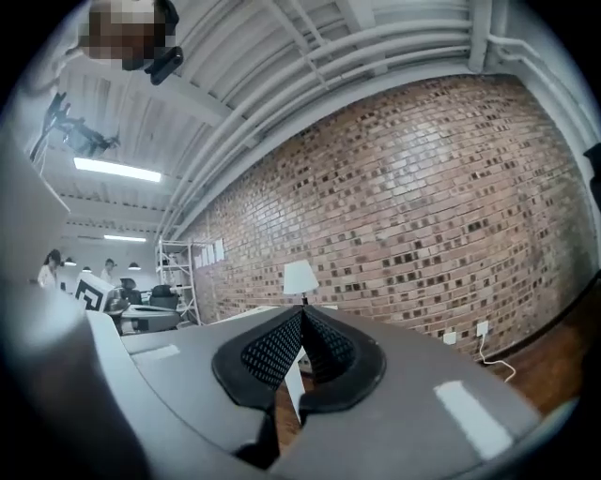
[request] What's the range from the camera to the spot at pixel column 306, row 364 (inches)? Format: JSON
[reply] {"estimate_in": 40.5}
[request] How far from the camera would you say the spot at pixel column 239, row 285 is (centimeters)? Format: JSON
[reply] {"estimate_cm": 154.1}
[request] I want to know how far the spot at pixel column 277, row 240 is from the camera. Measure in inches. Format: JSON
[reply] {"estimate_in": 50.9}
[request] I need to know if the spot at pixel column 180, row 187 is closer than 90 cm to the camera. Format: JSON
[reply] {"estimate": false}
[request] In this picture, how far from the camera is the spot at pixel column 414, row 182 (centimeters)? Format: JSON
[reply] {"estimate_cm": 75.5}
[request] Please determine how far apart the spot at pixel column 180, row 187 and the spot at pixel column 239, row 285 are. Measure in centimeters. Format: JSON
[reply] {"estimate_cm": 183.1}
